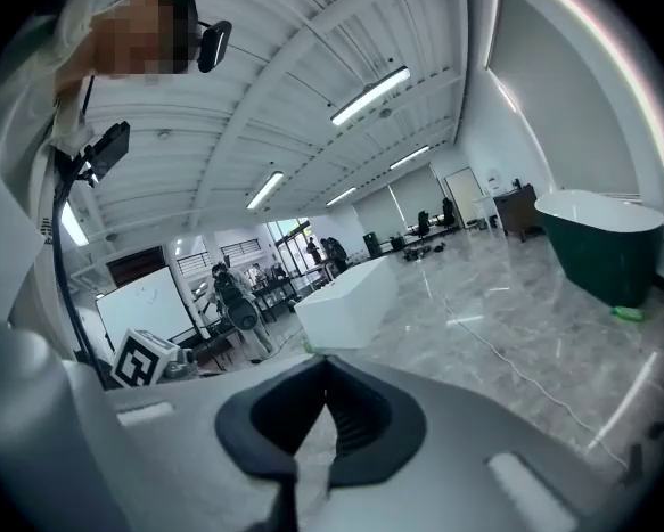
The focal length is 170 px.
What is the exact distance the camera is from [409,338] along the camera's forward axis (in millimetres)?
1375

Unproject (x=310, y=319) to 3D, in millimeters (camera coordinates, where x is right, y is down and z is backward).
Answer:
(-238, 592, -1830)

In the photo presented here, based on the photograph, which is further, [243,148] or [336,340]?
[243,148]

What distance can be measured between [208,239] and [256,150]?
2.341 metres

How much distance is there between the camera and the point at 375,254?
517.4cm

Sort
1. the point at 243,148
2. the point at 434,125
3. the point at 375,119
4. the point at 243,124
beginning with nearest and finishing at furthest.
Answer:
the point at 243,124 < the point at 243,148 < the point at 375,119 < the point at 434,125

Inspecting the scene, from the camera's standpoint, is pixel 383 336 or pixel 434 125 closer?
pixel 383 336

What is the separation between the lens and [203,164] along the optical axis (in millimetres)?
1960

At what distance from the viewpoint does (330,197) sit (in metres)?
4.865

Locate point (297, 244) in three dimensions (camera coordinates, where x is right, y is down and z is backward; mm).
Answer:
(-941, -600, -4645)

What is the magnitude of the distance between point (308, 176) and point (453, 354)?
402.9 cm

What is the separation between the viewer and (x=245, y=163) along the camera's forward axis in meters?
2.462

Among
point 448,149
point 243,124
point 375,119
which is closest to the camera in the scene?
point 243,124

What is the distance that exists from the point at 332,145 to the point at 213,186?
7.743ft

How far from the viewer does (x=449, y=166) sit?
434.7cm

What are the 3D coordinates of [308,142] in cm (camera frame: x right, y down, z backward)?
(-42.0, -221.4, -268.8)

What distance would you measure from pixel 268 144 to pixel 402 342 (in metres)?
3.197

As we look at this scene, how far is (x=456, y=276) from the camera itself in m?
2.093

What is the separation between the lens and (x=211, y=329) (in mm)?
3190

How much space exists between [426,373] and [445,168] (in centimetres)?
592.5

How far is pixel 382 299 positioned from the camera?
2059 mm

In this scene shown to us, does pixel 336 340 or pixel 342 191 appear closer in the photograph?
pixel 336 340

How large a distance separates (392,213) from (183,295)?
5.889 metres
